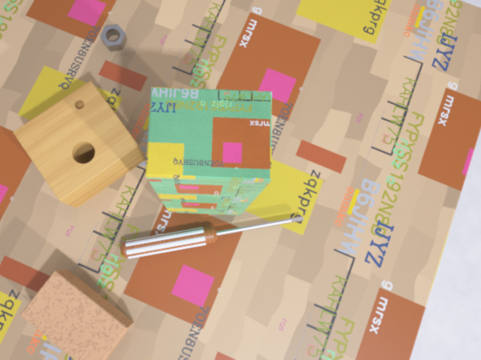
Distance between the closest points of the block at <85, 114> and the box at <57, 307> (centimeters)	4.9
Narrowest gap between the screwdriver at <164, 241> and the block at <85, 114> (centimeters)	4.7
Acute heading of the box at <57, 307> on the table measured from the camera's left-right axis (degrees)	35
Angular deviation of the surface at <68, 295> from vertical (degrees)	90
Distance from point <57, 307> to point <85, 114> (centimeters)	14.2
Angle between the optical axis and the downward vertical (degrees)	12
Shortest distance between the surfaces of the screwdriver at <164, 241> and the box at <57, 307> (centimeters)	3.5
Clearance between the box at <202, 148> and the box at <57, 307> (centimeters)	8.4
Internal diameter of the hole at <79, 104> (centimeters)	0.7
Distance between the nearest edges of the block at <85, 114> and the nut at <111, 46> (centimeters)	4.7
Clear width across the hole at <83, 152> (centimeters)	1.7
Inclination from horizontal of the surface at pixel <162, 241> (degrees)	8
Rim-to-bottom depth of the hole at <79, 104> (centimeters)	0.6
